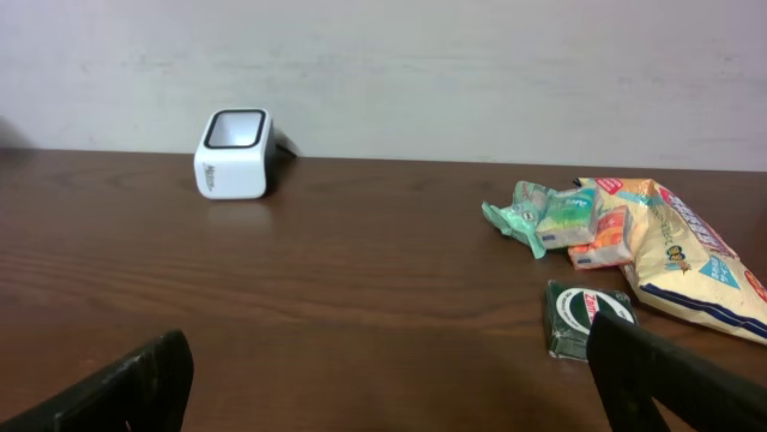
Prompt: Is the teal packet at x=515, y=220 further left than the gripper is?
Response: No.

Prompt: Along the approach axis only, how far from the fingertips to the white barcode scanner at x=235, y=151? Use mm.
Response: 395 mm more.

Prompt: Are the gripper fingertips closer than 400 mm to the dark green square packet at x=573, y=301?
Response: Yes.

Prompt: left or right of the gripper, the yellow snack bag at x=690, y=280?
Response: From what I can see, right.

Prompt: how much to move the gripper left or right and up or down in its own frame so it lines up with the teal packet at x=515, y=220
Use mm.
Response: The alignment correction needed for the teal packet at x=515, y=220 in the tool frame is 144 mm right and 108 mm down.

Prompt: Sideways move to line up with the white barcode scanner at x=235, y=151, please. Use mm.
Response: 182 mm left, more or less.

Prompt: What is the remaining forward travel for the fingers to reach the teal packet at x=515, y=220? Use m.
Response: About 0.307 m along the axis.

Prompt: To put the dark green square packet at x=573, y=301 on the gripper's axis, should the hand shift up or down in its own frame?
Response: Go down.

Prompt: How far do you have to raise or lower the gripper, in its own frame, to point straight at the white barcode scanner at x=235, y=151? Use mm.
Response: Go 58 mm down.

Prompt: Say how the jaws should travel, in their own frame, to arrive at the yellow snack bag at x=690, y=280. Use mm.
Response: Move 241 mm right, 100 mm down and 182 mm forward.

